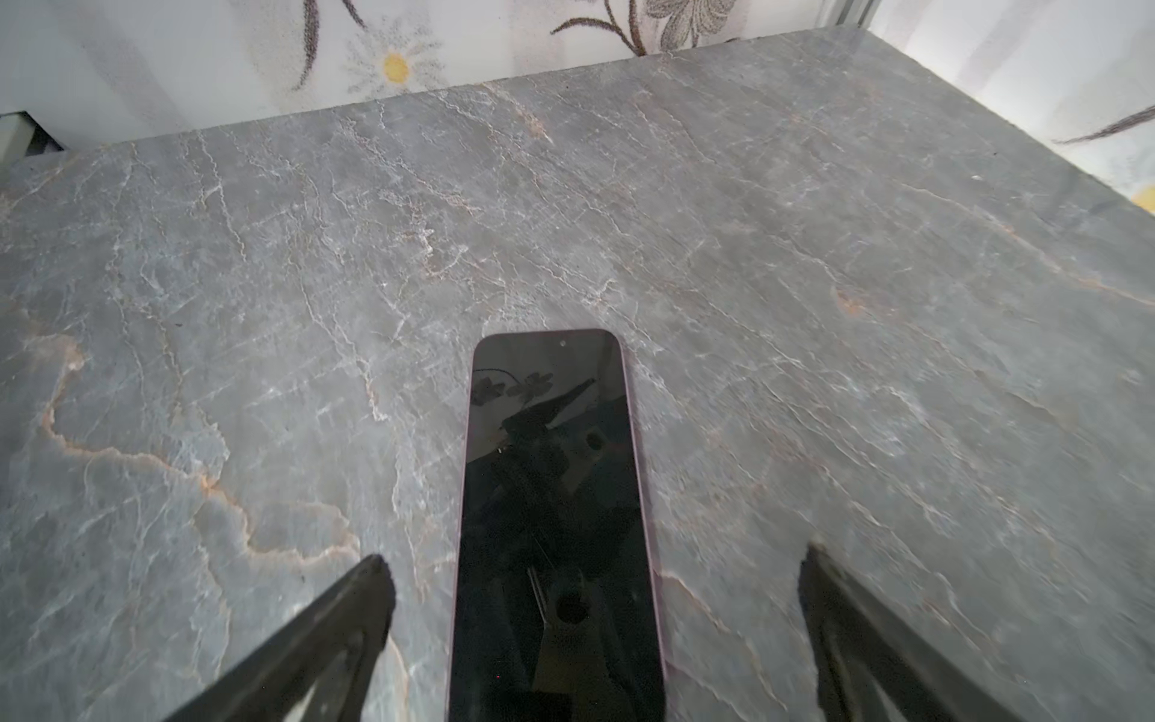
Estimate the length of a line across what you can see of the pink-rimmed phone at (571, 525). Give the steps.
True span ~ 7.2 cm
Edges: (461, 525), (644, 525)
Span in pixels = 644 - 461 = 183 px
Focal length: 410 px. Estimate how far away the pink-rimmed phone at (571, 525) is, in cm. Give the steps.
Depth = focal length * true span / span in pixels = 410 * 7.2 / 183 = 16.1 cm
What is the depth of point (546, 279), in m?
0.23
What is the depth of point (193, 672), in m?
0.14
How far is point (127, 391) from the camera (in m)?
0.18
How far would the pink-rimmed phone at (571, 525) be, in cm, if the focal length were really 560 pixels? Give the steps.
Depth = focal length * true span / span in pixels = 560 * 7.2 / 183 = 22.0 cm
